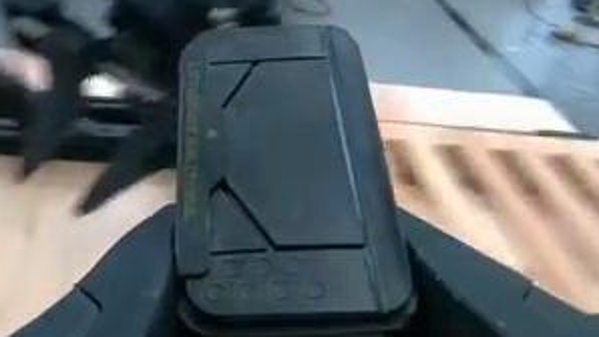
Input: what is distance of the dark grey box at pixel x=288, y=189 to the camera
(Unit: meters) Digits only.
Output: 0.090
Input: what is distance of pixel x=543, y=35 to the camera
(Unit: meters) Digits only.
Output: 3.237
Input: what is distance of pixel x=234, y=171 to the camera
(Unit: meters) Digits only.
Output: 0.091
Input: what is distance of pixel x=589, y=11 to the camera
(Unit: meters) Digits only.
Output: 3.650
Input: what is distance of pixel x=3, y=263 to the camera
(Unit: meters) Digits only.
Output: 0.395
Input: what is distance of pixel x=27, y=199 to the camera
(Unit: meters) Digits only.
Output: 0.447
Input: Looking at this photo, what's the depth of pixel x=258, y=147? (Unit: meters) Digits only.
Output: 0.094
